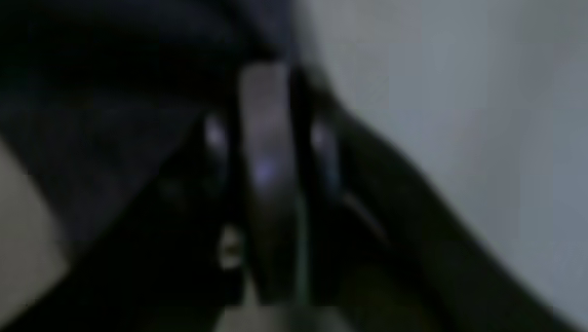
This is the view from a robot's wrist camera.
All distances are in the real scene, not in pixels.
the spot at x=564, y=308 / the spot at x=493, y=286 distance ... 3.2 in
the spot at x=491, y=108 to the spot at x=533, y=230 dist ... 1.2 in
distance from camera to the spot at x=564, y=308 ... 5.2 in
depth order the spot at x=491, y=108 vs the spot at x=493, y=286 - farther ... the spot at x=491, y=108
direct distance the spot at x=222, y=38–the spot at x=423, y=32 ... 1.8 in
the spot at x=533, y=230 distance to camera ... 5.2 in
